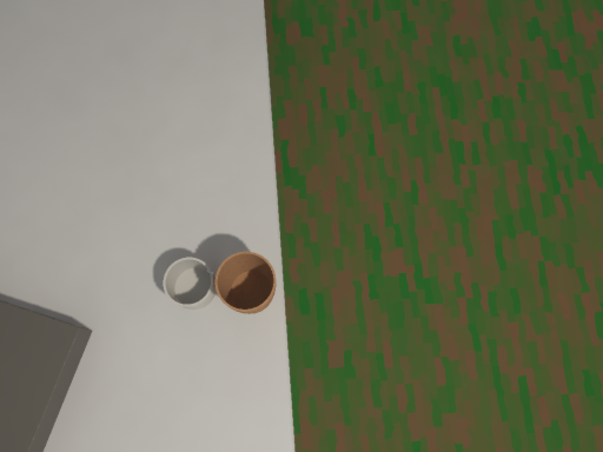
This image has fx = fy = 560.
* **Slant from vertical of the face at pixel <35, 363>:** 90 degrees
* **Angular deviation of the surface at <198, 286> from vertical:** 90 degrees
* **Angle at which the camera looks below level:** 75 degrees
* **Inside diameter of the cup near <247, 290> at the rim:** 5 centimeters
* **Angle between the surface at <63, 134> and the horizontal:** 0 degrees
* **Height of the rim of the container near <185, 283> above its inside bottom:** 3 centimeters
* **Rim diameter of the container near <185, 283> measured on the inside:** 4 centimeters
